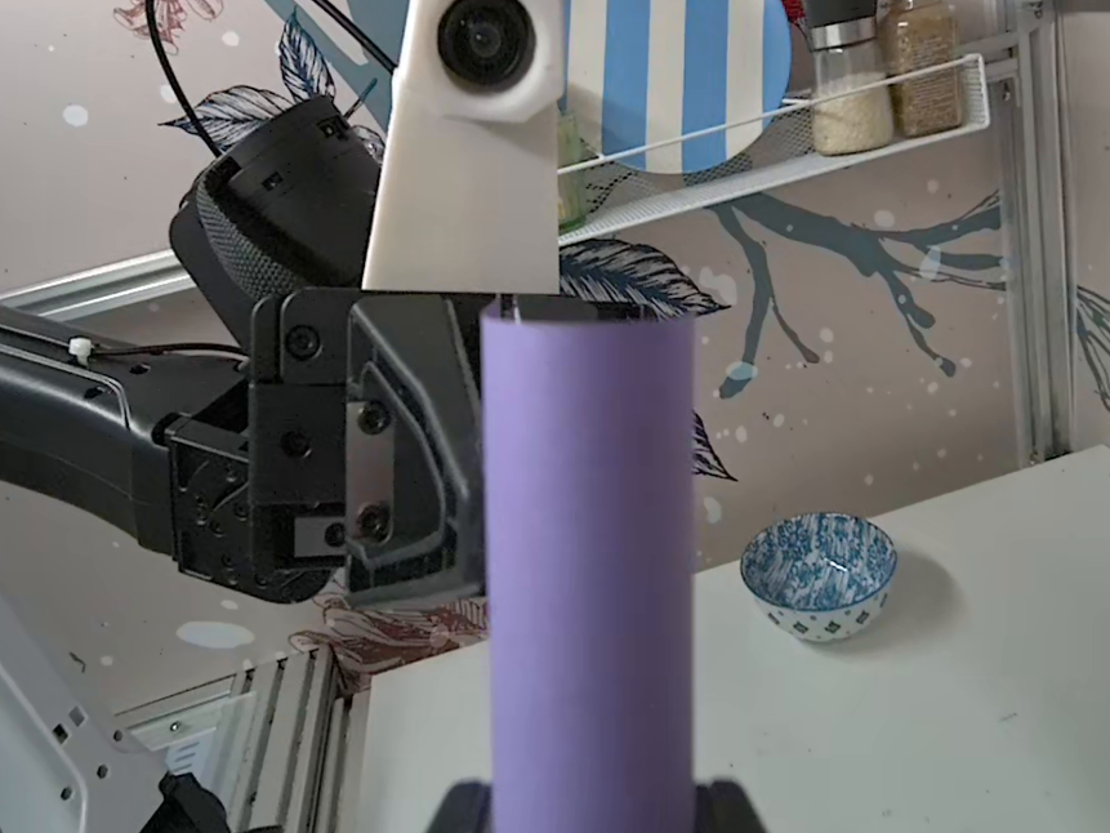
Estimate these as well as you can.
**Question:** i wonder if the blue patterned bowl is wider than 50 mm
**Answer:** yep

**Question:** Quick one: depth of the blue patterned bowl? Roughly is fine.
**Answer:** 725 mm

